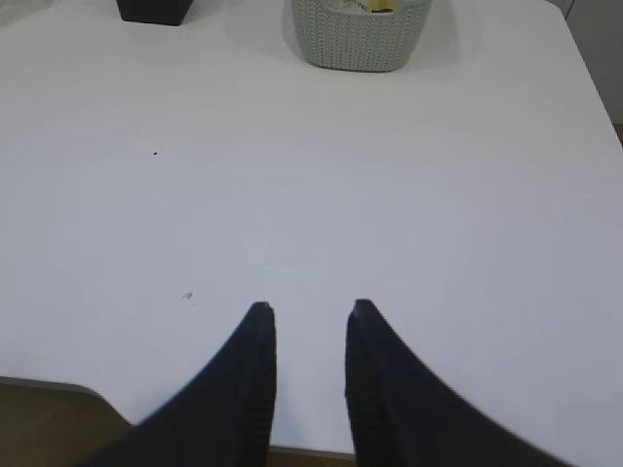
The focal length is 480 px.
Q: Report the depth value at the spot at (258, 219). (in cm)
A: The spot at (258, 219) is at a depth of 41.4 cm.
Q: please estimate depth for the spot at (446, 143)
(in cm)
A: Along the camera's viewing axis, the spot at (446, 143) is 47.9 cm out.
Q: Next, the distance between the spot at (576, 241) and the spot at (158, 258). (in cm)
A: Going straight from the spot at (576, 241) to the spot at (158, 258) covers 35.1 cm.
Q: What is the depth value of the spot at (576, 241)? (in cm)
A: The distance from the camera to the spot at (576, 241) is 41.1 cm.
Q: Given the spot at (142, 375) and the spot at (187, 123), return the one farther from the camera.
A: Comparing how far the spot at (142, 375) and the spot at (187, 123) are from the camera, the farther is the spot at (187, 123).
